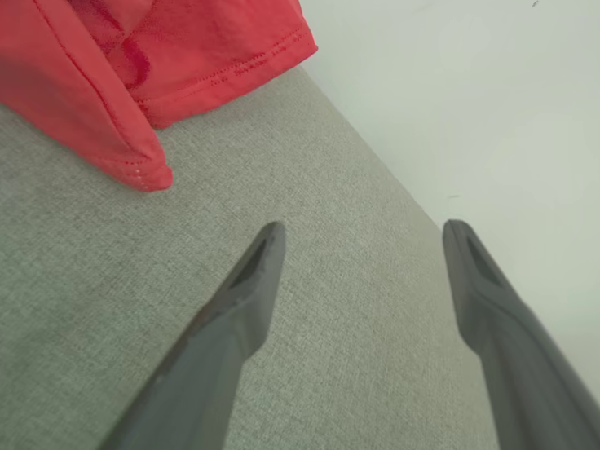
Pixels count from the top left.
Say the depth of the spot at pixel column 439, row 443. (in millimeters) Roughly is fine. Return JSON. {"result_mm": 257}
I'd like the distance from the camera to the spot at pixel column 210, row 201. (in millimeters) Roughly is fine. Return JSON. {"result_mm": 223}
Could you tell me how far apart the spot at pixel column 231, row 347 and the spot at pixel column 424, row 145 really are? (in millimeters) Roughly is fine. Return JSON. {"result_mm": 574}
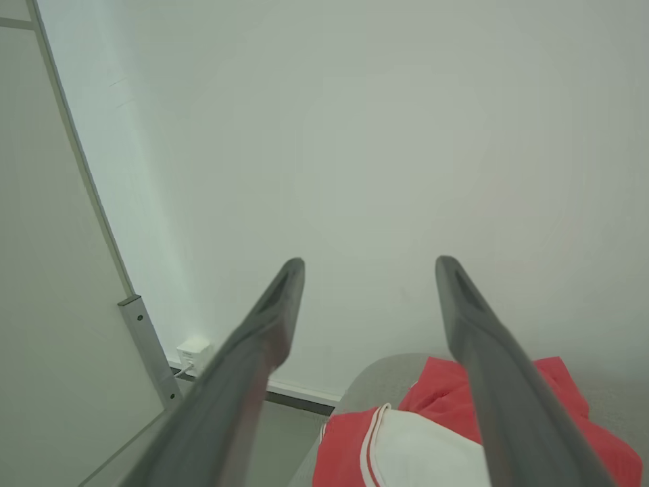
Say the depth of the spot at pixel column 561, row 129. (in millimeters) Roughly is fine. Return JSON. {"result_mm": 413}
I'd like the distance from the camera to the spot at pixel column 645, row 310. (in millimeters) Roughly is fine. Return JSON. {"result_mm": 408}
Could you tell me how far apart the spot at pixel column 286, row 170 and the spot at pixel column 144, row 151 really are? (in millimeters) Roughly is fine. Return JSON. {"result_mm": 390}
